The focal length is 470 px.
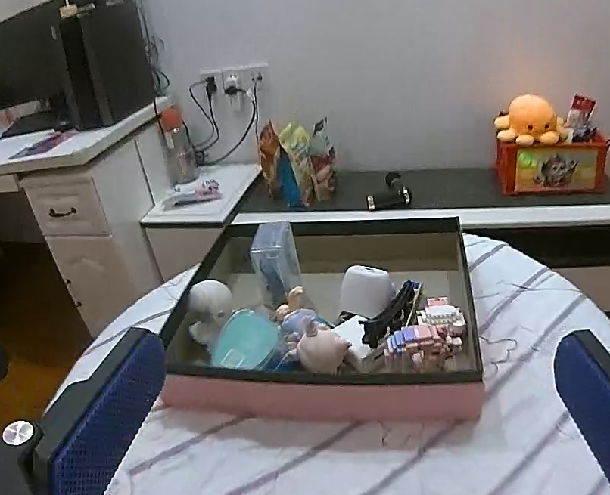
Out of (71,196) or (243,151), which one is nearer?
(71,196)

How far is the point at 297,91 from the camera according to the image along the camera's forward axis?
1449mm

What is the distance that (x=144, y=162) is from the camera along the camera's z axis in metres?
1.408

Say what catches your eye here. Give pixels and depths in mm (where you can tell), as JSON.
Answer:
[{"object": "orange plush", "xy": [531, 115], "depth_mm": 1128}, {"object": "pink block model", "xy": [431, 328], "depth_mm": 366}, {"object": "clear blue box", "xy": [274, 257]}, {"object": "small doll", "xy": [319, 343], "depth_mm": 384}, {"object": "low black-topped cabinet", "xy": [442, 193], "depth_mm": 1315}, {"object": "white figurine", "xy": [206, 305], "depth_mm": 425}]

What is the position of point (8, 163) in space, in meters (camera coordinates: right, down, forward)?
(-0.918, -0.229, 1.209)

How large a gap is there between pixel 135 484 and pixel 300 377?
16.6 cm

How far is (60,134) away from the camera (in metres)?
1.345

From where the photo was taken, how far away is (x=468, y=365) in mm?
373

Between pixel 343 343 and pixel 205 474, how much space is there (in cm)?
15.9

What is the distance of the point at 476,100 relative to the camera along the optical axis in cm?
132.9

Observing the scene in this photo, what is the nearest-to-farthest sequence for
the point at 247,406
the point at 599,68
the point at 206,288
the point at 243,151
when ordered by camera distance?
1. the point at 247,406
2. the point at 206,288
3. the point at 599,68
4. the point at 243,151

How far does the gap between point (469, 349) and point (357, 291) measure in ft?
0.383

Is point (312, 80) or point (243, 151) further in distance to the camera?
point (243, 151)

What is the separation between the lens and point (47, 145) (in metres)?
1.266

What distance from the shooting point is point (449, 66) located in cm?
129.5

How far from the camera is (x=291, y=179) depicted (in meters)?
1.348

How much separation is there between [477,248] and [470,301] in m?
0.166

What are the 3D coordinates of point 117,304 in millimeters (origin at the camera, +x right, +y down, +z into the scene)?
(-604, 192, 1414)
